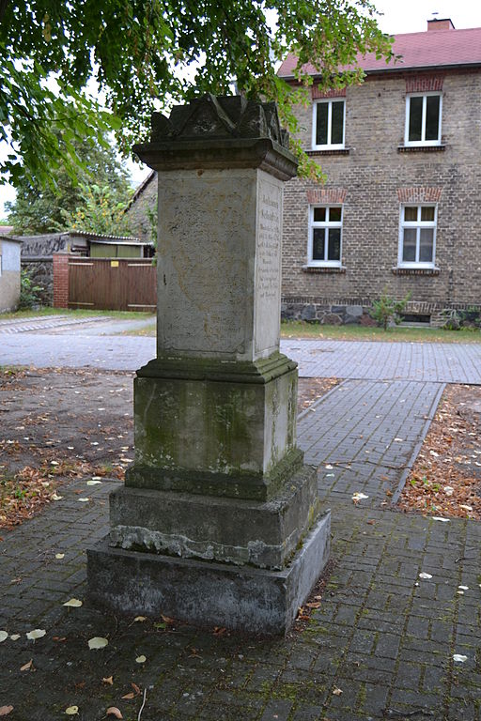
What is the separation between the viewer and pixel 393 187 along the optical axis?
2152 centimetres

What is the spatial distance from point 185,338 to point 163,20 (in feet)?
17.8

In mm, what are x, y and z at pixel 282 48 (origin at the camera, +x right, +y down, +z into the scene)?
(581, -4339, 9867)

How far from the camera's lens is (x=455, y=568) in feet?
14.3

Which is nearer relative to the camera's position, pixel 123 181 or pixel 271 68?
pixel 271 68

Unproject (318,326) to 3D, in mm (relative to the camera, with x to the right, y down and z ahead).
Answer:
(2463, -1090, 22578)

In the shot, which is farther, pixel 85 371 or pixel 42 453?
pixel 85 371

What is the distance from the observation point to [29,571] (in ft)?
14.0

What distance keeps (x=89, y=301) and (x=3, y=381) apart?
17.5 meters

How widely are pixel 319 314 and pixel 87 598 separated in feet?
63.9

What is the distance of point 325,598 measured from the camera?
3.93 meters

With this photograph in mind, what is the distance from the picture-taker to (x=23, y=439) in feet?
25.0

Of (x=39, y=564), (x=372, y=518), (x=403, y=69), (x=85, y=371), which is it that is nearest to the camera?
(x=39, y=564)

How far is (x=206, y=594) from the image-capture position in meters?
3.62

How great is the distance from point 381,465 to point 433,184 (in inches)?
643

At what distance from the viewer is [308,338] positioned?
19.1m

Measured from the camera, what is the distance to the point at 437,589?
13.3 feet

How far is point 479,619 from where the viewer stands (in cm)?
370

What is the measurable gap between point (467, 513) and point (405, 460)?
59.0 inches

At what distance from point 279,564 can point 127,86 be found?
7.63 metres

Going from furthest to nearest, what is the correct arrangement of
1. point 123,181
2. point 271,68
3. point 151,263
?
point 123,181 > point 151,263 > point 271,68

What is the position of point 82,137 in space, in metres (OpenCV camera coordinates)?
(-1.82, -2.57, 8.19)

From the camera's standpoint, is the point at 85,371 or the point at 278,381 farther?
the point at 85,371
